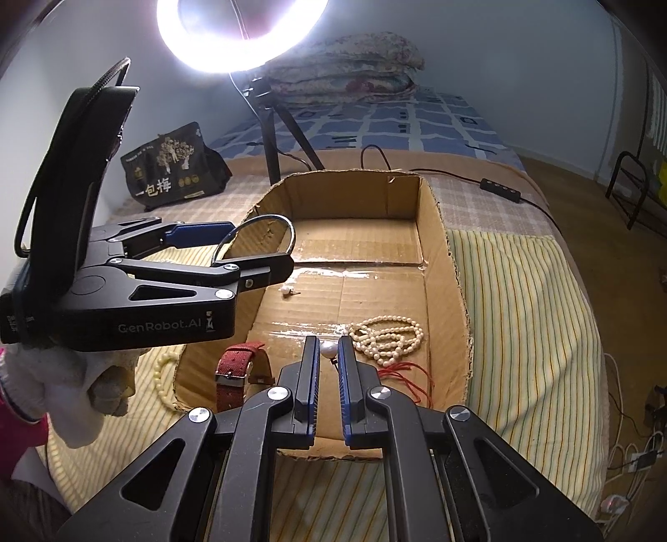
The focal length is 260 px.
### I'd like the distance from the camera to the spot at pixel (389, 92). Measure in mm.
Approx. 809 mm.

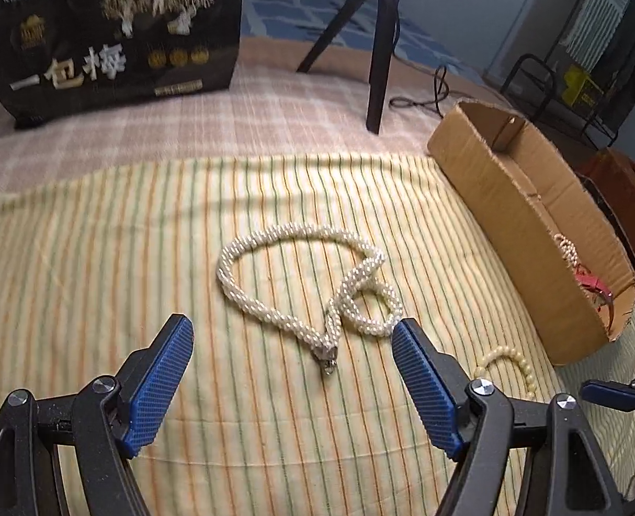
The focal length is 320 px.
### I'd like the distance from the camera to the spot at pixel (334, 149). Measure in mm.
Approx. 266 mm.

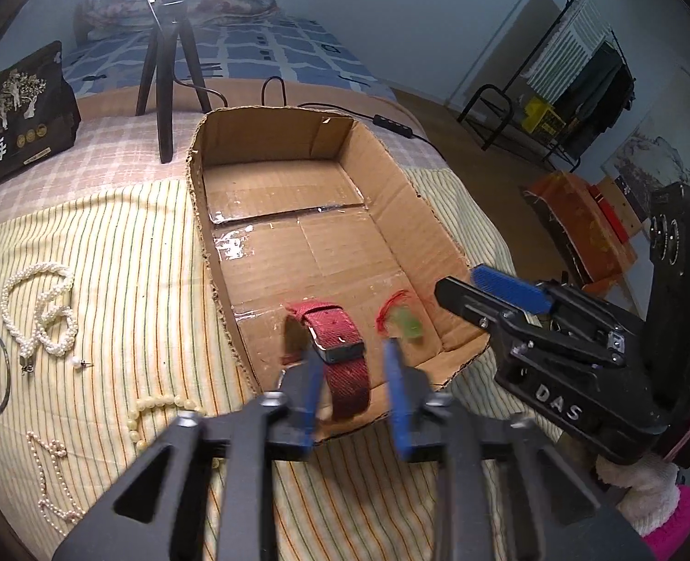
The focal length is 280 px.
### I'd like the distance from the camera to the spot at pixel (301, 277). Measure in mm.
Approx. 220 mm.

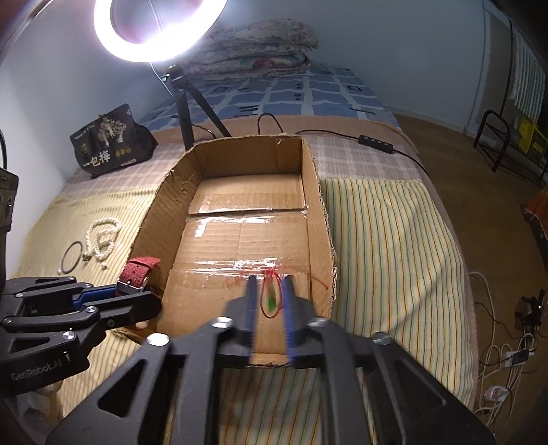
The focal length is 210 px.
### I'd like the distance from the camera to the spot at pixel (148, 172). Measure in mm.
Approx. 372 mm.

